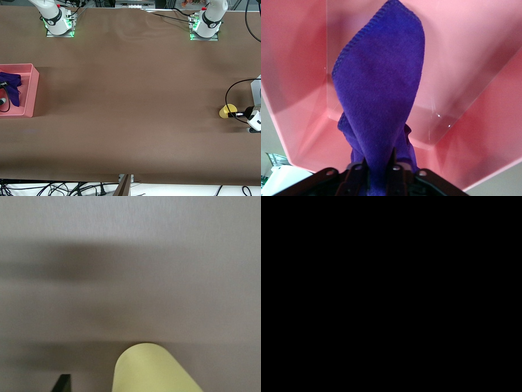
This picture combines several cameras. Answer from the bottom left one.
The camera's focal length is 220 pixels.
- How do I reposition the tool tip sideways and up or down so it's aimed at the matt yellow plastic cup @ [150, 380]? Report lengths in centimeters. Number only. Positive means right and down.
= [+3.3, -1.6]
